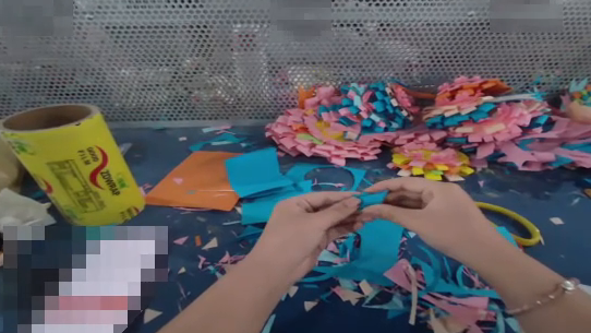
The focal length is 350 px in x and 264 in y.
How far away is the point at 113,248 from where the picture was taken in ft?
1.235

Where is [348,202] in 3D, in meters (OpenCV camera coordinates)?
(0.047, 0.042, 0.313)

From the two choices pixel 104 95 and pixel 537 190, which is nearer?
pixel 537 190

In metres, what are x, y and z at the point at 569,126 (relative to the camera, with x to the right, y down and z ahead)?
(0.414, -0.080, 0.518)

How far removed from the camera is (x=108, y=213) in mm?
406

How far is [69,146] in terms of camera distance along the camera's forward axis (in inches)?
13.17

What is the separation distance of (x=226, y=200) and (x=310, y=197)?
0.170 metres

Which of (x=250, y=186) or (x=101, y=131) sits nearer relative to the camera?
(x=101, y=131)

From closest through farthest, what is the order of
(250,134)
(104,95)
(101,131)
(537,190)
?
(101,131)
(537,190)
(250,134)
(104,95)

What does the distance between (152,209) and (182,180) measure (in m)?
0.074

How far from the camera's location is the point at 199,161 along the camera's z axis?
55.2 cm

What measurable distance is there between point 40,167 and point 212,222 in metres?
0.185

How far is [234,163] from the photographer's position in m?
0.477

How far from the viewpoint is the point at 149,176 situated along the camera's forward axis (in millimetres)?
518

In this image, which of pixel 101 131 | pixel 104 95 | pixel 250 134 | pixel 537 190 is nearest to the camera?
pixel 101 131

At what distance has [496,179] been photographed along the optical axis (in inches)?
19.23

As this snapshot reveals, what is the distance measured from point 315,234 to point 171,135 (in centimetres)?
46.1

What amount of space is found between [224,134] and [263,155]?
186 mm

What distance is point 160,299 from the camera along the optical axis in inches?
12.79

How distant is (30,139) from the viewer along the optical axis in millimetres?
321

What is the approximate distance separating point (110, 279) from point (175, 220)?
101 millimetres

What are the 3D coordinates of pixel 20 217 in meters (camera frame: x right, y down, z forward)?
(-0.294, 0.073, 0.391)
